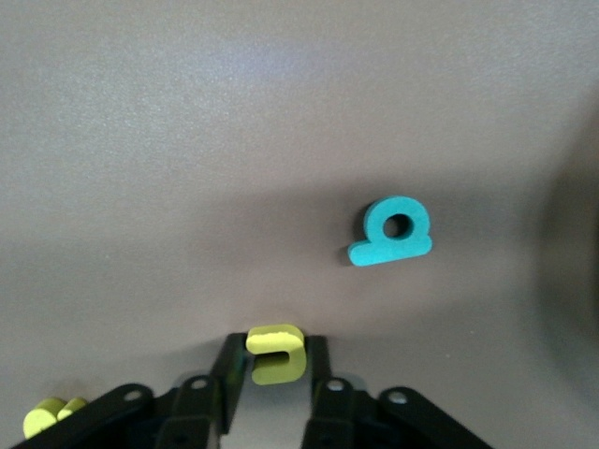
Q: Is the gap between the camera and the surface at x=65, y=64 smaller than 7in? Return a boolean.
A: true
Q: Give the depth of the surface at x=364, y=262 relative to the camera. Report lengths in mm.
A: 141mm
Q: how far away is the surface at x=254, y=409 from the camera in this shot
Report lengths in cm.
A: 16cm
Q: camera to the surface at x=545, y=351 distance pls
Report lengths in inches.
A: 6in
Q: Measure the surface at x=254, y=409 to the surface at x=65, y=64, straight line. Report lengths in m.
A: 0.16m
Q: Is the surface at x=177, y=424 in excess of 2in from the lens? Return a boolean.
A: true
